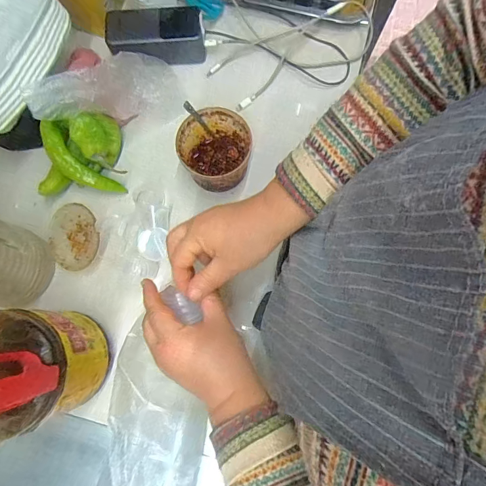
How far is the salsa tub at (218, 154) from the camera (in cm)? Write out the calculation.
Endpoints: (213, 107), (213, 192)
Real size ≈ 10.8 cm
Apparent size = 192 − 107 = 85 px
Focal length ≈ 370 px
Depth = focal length × real size / apparent size = 370 × 10.8 / 85 = 47.0 cm
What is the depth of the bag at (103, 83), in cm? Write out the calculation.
Endpoints: (24, 91), (182, 94)
Real size ≈ 19.6 cm
Apparent size = √((182 − 24)² + (94 − 91)²) = 158 px
Depth = focal length × real size / apparent size = 370 × 19.6 / 158 = 45.9 cm
